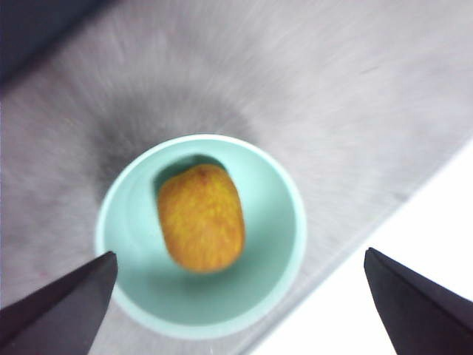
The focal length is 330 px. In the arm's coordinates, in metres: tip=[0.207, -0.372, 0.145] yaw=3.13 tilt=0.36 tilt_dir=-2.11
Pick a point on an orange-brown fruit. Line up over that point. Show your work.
Orange-brown fruit: pixel (201, 218)
Where the gripper would land: (218, 219)
Gap right in the image ~ -0.010 m
Gap up in the image ~ 0.002 m
Image right, in the arm's axes = (cos(yaw), sin(yaw)) = (cos(3.13), sin(3.13)) = (-1.000, 0.012)
Image up, in the arm's axes = (-sin(yaw), cos(yaw)) = (-0.012, -1.000)
Move = gap right * image right + gap up * image up = -0.010 * (-1.000, 0.012) + 0.002 * (-0.012, -1.000) = (0.010, -0.002) m
New position = tip + move = (0.207, -0.372) + (0.010, -0.002) = (0.217, -0.374) m
Length of the move = sqrt(0.010**2 + (-0.002)**2) = 0.010 m
Lined up to begin with (within 0.02 m)? 0.010 < 0.02, so yes
